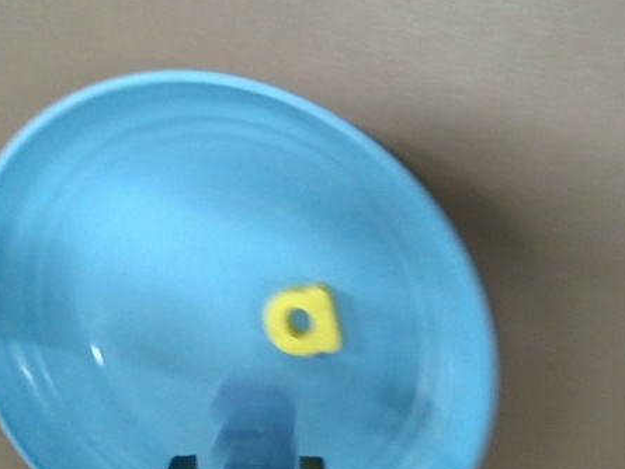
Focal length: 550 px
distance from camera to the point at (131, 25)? 18.6 cm
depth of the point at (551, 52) 16.5 cm
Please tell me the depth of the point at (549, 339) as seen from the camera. 18.5 cm
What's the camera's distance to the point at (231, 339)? 20.0 cm
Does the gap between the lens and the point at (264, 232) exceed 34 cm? Nope
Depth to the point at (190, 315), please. 20.1 cm
